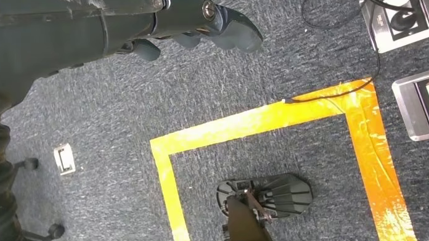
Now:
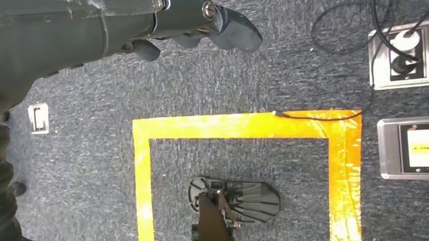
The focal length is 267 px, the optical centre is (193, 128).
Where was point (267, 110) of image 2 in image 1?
[276, 100]
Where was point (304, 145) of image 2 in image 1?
[321, 125]
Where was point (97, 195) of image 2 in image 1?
[131, 221]
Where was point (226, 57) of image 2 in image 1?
[225, 59]
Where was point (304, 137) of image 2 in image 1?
[319, 117]
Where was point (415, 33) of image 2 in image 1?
out of view
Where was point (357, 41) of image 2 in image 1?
[350, 11]
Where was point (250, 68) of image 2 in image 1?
[250, 64]
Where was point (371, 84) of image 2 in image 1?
[375, 49]
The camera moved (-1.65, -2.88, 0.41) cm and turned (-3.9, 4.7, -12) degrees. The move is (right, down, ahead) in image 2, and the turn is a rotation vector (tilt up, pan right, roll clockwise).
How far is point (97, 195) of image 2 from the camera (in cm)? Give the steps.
Same point in image 1: (131, 221)
Lens distortion: small
Without the rotation = (131, 221) rotated by (3.9, -4.7, 12) degrees = (93, 186)
Disparity in y = 186 - 195 = -9 px, too small to triangulate
Depth ~ 88.4 cm
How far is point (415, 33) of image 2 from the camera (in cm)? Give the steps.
Same point in image 1: out of view, so can't triangulate
Depth ~ 43.9 cm
